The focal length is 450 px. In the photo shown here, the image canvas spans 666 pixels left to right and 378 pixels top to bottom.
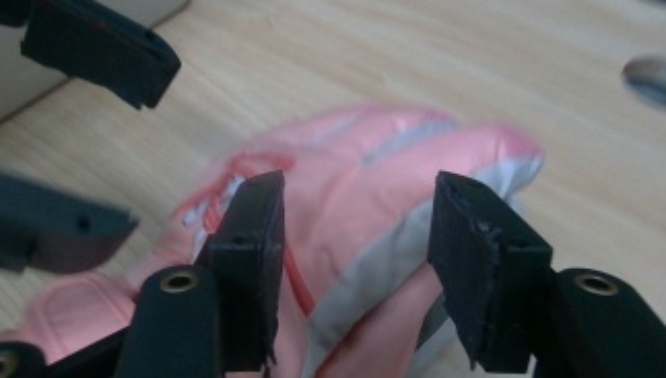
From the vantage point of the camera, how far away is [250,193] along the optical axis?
0.298 feet

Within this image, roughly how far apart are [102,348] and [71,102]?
0.839 ft

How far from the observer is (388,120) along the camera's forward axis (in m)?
0.152

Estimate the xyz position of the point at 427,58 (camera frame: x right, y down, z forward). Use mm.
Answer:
(62, -85, 296)

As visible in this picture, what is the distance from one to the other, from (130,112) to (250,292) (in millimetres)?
233

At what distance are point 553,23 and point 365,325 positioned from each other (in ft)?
0.943

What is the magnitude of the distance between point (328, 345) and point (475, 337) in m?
0.044

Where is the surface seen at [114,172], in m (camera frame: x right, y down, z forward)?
(-0.120, -0.009, 0.240)

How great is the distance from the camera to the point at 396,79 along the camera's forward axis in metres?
0.285

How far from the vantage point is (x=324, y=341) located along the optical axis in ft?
0.350

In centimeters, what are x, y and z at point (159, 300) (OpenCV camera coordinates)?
(-2.5, 1.6, 6.3)

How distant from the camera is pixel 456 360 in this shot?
0.186 m

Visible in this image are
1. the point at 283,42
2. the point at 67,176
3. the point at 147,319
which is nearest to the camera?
the point at 147,319

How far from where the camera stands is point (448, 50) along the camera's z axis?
30.1 cm

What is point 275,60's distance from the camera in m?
0.294

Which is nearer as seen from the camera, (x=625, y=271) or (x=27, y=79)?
(x=625, y=271)

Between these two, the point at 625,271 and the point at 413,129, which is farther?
the point at 625,271

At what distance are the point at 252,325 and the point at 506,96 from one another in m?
0.248

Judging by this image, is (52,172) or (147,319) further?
(52,172)

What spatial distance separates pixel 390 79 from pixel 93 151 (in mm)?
182

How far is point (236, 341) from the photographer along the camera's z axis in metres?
0.074

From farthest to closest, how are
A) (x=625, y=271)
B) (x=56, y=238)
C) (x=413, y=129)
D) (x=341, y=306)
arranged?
(x=625, y=271) > (x=413, y=129) > (x=341, y=306) > (x=56, y=238)

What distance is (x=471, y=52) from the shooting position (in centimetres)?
30.0
